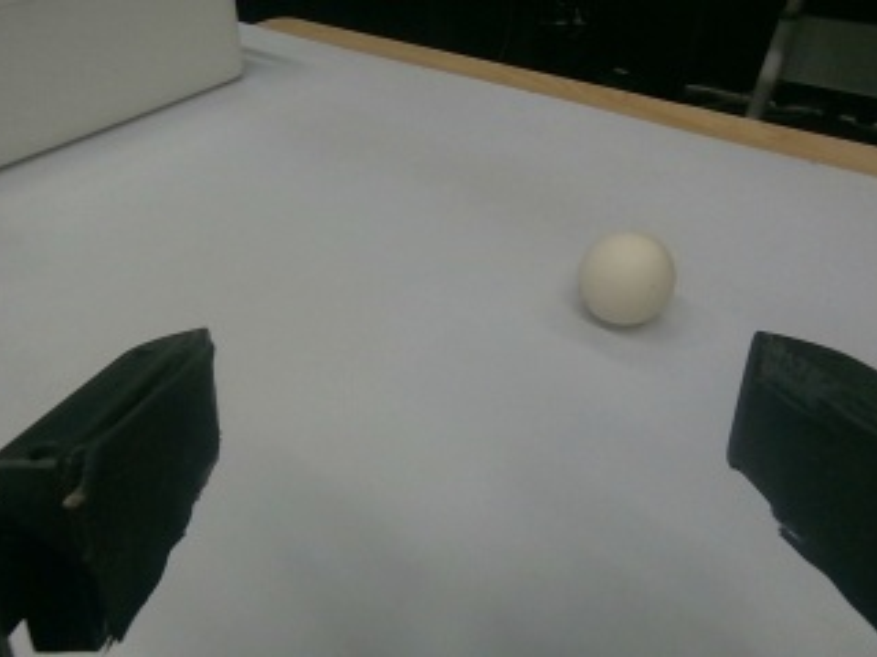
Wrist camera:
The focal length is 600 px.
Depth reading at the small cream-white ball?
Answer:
About 0.243 metres
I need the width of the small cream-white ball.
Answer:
About 0.038 metres
